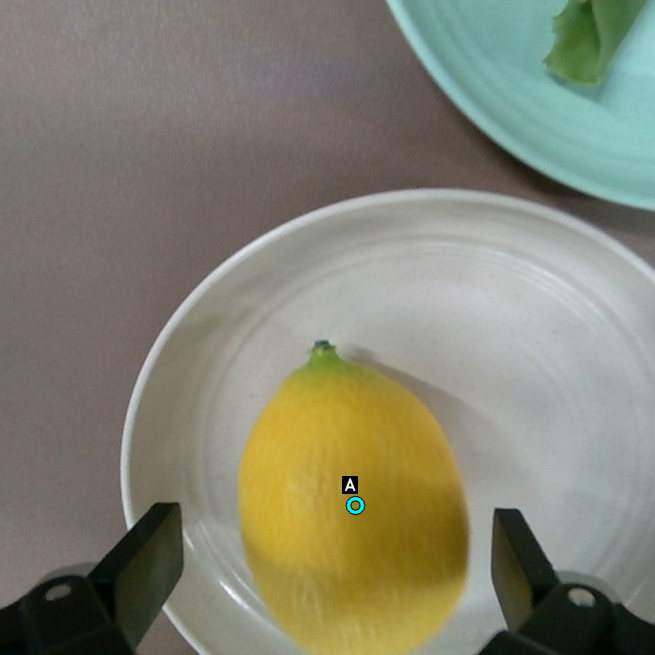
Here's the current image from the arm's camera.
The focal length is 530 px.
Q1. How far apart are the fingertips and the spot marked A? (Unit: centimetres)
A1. 3.4 cm.

